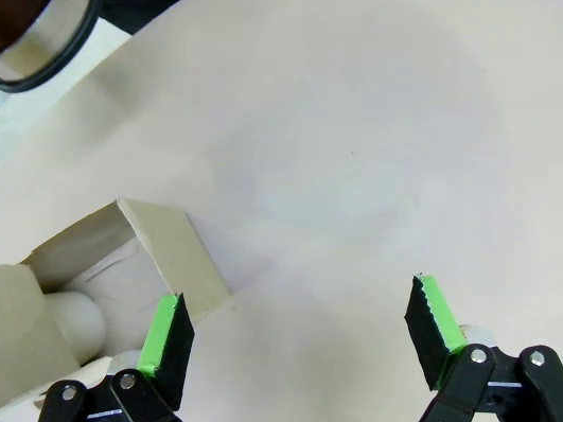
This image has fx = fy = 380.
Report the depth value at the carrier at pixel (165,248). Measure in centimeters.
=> 23.2
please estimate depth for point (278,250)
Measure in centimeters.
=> 29.0
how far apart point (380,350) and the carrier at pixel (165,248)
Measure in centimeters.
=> 17.1
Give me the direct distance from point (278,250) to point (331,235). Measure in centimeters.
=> 4.1
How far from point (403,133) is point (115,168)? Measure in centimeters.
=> 24.7
